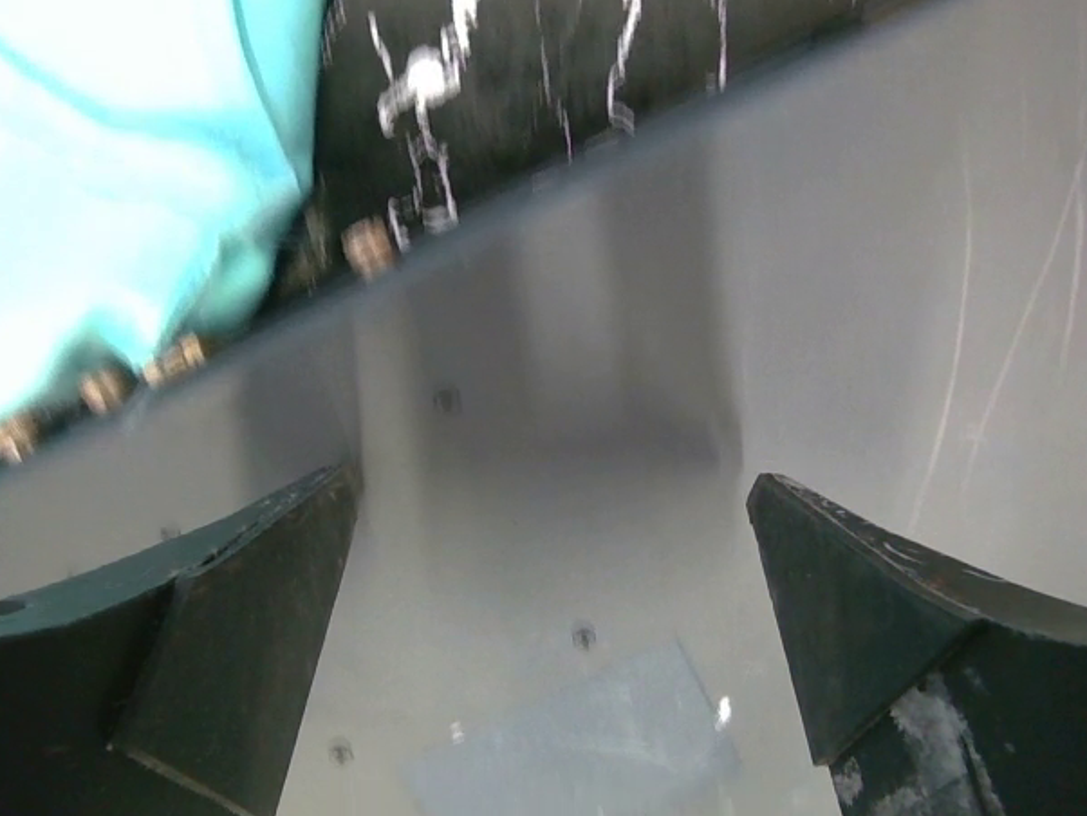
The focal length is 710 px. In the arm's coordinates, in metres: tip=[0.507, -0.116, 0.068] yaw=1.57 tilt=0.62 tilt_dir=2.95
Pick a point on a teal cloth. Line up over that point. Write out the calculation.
Teal cloth: at (150, 83)
Where the gripper would land: (546, 473)
Offset right in the image ≈ -0.082 m
Offset up in the image ≈ 0.082 m
Image right, in the arm's axes = (cos(yaw), sin(yaw)) = (cos(1.57), sin(1.57)) = (0.001, 1.000)
Image up, in the arm's axes = (-sin(yaw), cos(yaw)) = (-1.000, 0.001)
Move = offset right · image right + offset up · image up = -0.082 · (0.001, 1.000) + 0.082 · (-1.000, 0.001) = (-0.082, -0.082) m
Target = tip + move = (0.507, -0.116) + (-0.082, -0.082) = (0.425, -0.198) m
Distance to move = √((-0.082)² + (-0.082)²) = 0.116 m
Lined up before moving (within 0.02 m)? 0.116 ≥ 0.02, so no
